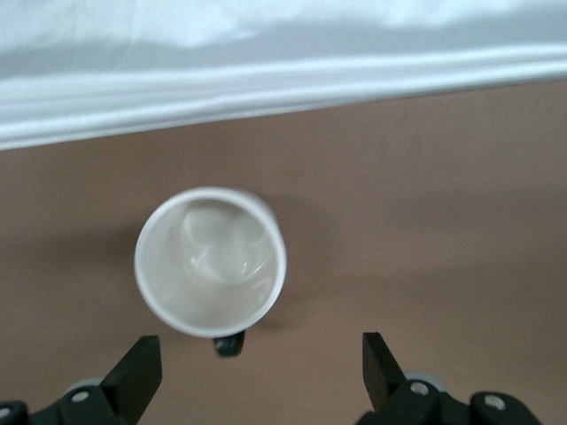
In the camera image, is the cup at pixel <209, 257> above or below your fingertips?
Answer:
Above.
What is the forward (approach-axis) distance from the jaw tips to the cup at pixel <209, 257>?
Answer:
13.4 cm.
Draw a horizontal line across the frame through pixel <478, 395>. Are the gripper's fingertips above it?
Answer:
Yes.
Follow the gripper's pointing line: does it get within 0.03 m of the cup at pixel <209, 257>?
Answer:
No.
